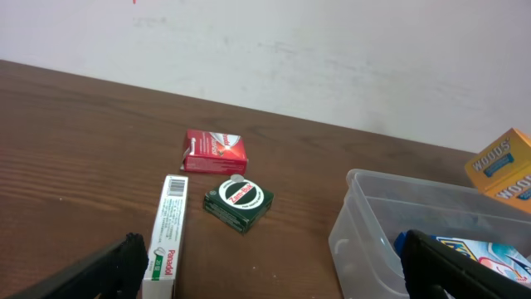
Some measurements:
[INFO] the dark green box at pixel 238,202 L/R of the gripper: Left.
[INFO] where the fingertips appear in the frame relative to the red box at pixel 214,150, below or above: Below.
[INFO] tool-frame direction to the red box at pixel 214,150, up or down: Down.
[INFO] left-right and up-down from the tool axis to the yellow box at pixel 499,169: 222 millimeters right / 56 millimeters down.
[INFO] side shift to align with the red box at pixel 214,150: 76 millimeters left.
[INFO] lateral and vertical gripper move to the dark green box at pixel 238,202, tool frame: 34 millimeters left / 123 millimeters down.
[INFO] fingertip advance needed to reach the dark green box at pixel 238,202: 189 millimeters.
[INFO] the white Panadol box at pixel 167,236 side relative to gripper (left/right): Left.
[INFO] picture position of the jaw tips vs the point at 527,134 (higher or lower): Lower.
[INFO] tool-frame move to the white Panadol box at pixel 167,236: 84 millimeters left / 92 millimeters down / 100 millimeters forward.
